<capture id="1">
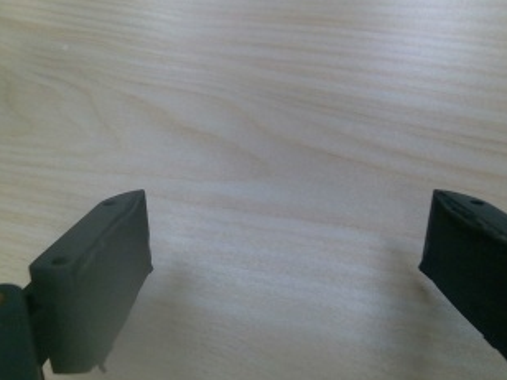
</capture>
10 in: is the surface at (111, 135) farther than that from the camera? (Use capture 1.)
Nope
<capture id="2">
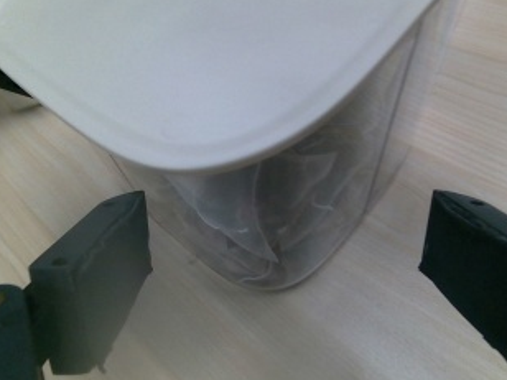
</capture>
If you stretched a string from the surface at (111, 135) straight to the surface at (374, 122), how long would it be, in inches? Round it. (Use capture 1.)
4
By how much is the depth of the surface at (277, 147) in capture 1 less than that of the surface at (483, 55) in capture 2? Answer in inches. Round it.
5
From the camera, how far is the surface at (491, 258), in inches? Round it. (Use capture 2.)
3
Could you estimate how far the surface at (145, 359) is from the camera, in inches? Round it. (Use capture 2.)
7
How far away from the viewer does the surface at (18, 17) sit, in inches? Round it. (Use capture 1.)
7
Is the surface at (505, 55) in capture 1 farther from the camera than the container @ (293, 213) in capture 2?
Yep
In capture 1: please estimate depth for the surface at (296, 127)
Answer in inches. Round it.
5
